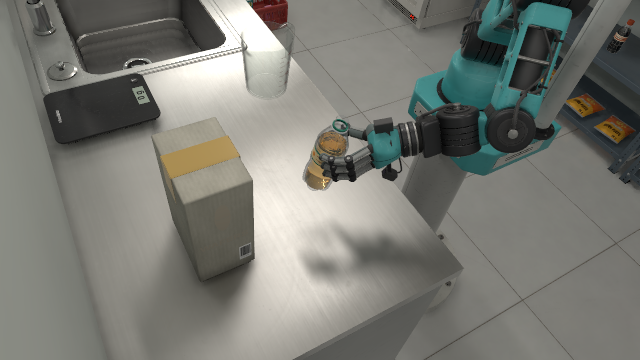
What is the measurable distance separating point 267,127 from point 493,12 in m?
0.535

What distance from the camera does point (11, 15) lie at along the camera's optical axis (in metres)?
1.250

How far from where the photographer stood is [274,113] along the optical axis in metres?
1.107

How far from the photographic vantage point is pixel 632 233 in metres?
2.155

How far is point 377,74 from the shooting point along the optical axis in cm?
272.6

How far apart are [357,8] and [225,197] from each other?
2.789 meters

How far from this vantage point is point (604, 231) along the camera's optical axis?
2144mm

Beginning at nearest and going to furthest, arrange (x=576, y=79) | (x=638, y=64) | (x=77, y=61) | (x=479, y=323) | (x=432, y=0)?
(x=576, y=79) < (x=77, y=61) < (x=479, y=323) < (x=638, y=64) < (x=432, y=0)

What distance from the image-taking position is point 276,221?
0.913 m

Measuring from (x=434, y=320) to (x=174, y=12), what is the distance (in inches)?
57.58

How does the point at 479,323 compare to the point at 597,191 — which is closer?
the point at 479,323

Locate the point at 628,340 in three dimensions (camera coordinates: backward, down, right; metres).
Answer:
(-1.813, 0.623, 1.197)

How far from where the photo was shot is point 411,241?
0.914m

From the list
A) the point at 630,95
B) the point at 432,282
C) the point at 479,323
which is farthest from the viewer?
the point at 630,95

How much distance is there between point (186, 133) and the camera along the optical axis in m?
0.725

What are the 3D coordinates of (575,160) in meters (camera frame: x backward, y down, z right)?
(-2.425, -0.101, 1.327)

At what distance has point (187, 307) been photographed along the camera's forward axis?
78.6 centimetres

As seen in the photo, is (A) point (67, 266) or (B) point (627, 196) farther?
(B) point (627, 196)

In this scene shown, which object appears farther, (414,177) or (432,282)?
(414,177)

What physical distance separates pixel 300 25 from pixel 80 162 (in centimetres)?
225.4

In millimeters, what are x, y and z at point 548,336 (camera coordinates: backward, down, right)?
(-1790, 600, 876)

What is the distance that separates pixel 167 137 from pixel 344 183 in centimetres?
40.3

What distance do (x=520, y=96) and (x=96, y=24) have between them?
4.388ft
